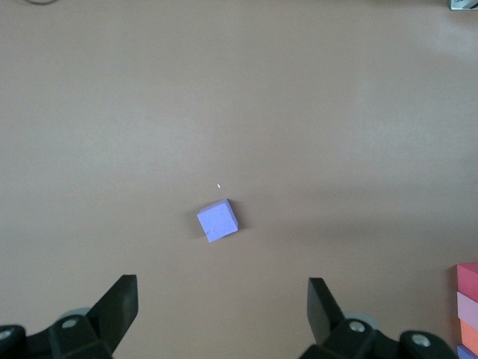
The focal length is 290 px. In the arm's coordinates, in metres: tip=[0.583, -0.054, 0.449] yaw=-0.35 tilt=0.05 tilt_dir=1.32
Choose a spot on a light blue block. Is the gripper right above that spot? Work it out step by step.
Light blue block: pixel (218, 220)
Where the gripper would land: (238, 204)
Gap right in the image ≈ -0.038 m
Gap up in the image ≈ -0.024 m
Image right, in the arm's axes = (cos(yaw), sin(yaw)) = (cos(-0.35), sin(-0.35)) = (0.939, -0.343)
Image up, in the arm's axes = (-sin(yaw), cos(yaw)) = (0.343, 0.939)
Move = gap right × image right + gap up × image up = -0.038 × (0.939, -0.343) + (-0.024) × (0.343, 0.939) = (-0.044, -0.010) m
Target = tip + move = (0.583, -0.054) + (-0.044, -0.010) = (0.539, -0.064) m
Distance to move = √((-0.044)² + (-0.010)²) = 0.045 m
Lined up (within 0.02 m)? 0.045 ≥ 0.02, so no
